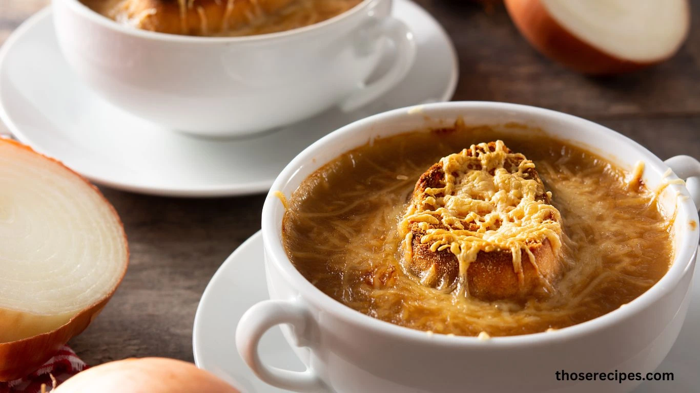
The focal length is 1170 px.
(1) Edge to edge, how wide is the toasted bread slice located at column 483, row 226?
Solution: 3.9cm wide.
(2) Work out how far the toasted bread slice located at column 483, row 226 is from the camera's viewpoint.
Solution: Close to 27.1cm.
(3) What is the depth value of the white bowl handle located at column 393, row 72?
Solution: Roughly 41.2cm.
